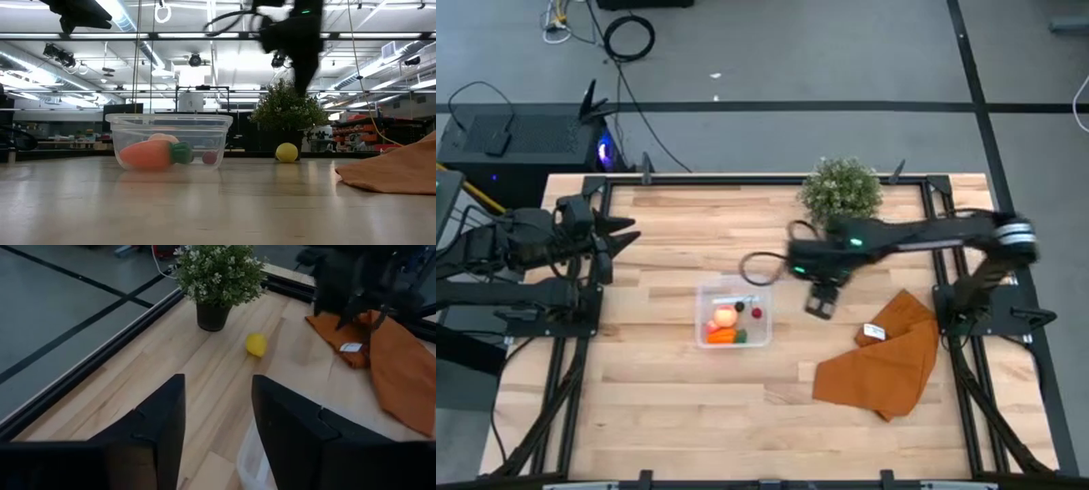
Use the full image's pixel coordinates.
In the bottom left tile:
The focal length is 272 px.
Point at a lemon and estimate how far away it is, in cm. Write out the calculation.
Location: (257, 344)
Opposite edges: (256, 332), (256, 356)
Size in pixels = 356 - 332 = 24 px
True size ≈ 5.0 cm
Depth = focal length · true size / size in pixels = 272 · 5.0 / 24 = 56.7 cm
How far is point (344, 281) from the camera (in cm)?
36.3
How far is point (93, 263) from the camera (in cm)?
279.4
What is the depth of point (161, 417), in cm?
6.9
